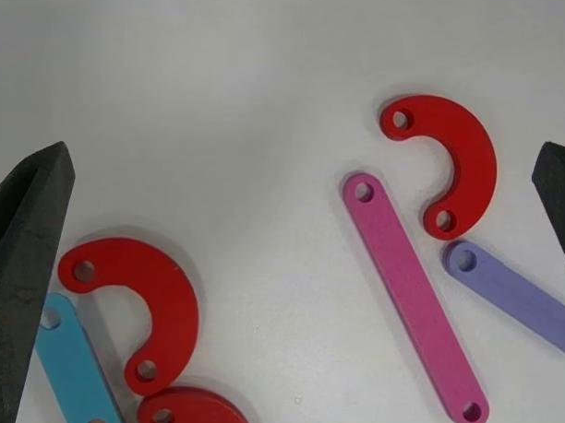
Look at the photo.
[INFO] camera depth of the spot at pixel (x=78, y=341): 24.7 cm.
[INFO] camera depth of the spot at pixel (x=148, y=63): 26.0 cm.
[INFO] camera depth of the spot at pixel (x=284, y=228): 27.1 cm.
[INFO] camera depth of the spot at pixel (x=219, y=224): 26.6 cm.
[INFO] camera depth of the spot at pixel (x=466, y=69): 28.3 cm.
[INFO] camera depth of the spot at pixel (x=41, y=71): 25.3 cm.
